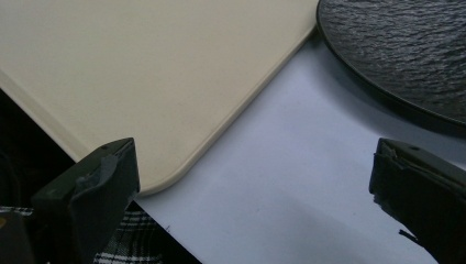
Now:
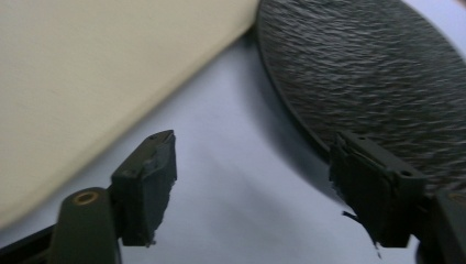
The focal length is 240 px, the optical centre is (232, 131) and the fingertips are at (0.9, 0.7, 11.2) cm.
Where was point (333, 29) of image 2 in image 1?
[398, 10]
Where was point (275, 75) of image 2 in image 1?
[345, 57]
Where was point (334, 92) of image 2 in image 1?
[412, 62]
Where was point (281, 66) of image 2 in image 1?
[349, 50]
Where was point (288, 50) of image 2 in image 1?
[353, 37]
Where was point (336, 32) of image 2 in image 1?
[402, 12]
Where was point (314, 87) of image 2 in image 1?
[388, 61]
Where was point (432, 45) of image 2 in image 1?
out of view
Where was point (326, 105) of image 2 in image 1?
[405, 73]
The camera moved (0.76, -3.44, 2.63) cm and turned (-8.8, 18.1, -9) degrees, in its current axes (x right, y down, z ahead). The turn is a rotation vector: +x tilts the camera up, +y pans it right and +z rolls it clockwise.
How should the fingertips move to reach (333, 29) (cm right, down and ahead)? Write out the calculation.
Match in image 1: (398, 10)
Lens distortion: small
With the camera's turn undone = (398, 10) rotated by (8.8, -18.1, 9) degrees = (329, 5)
Parallax in y = 5 - 29 = -24 px
Pixels from centre = 5 - 131 = -126 px
Depth = (focal length · move down - pixels from centre · move ahead) / parallax = (240 · (-3.44) - (-126) · 2.63) / (-24) = (-825.6 - (-331.38)) / (-24) = -494.22 / (-24) = 20.6 cm
Right of the camera ≈ 8.8 cm
Down from the camera ≈ -8.9 cm
From the fingertips = (right, down, depth) - fingertips = (8.8, -8.9, 20.6) - (0.9, 0.7, 11.2) = (7.9, -9.6, 9.4) cm
Between the fingers? no
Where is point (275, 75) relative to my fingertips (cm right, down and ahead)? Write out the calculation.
Match in image 1: (345, 57)
Lens distortion: small
With the camera's turn undone = (345, 57) rotated by (8.8, -18.1, 9) degrees = (278, 36)
Parallax in y = 36 - 75 = -39 px
Pixels from centre = 36 - 131 = -95 px
Depth = (focal length · move down - pixels from centre · move ahead) / parallax = (240 · (-3.44) - (-95) · 2.63) / (-39) = (-825.6 - (-249.85)) / (-39) = -575.75 / (-39) = 14.8 cm
Right of the camera = (x - centre x) · depth / focal length = (275 - 232) · 14.8 / 240 = 2.7 cm
Down from the camera = (y - centre y) · depth / focal length = (75 - 131) · 14.8 / 240 = -3.5 cm
From the fingertips = (right, down, depth) - fingertips = (2.7, -3.5, 14.8) - (0.9, 0.7, 11.2) = (1.8, -4.2, 3.6) cm
Between the fingers? no
